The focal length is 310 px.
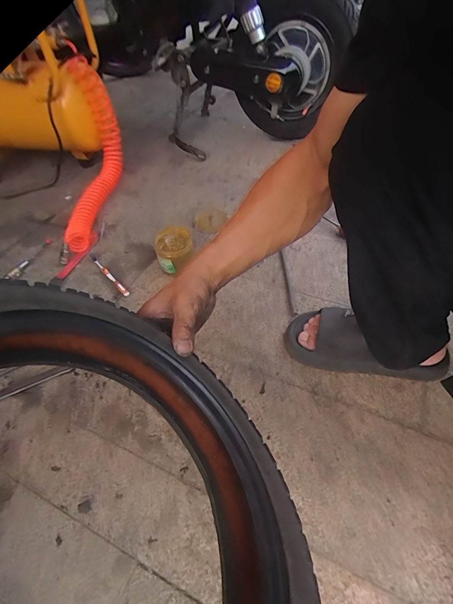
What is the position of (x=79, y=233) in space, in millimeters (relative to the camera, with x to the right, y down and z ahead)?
(-350, -163, 744)

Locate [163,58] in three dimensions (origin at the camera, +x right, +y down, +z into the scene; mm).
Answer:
(-190, -737, 951)

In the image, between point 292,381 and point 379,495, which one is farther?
point 292,381

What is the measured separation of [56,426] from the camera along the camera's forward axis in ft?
1.65

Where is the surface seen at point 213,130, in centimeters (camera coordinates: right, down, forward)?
(-5.5, -72.1, 131.7)

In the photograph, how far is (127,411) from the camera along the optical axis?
0.51m

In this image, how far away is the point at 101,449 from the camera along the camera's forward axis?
1.572ft

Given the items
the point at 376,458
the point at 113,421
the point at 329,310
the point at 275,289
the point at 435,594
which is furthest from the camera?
the point at 275,289

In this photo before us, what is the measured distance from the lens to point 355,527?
1.314ft

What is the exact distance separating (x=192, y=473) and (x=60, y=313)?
1.058ft

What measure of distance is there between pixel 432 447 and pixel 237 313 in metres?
0.38

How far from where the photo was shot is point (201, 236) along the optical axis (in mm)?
796

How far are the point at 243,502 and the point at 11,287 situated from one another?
0.932 ft

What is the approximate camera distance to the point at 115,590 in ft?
1.23

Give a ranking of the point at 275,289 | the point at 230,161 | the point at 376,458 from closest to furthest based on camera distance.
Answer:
the point at 376,458
the point at 275,289
the point at 230,161

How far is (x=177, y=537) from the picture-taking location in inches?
15.92

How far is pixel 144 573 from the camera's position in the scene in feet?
1.26

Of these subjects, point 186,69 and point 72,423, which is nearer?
point 72,423

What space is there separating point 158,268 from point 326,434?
1.574 feet

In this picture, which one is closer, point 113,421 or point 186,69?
point 113,421

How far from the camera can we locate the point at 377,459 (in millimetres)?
448

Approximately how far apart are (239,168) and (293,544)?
0.99m

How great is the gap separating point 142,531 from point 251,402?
0.747 feet
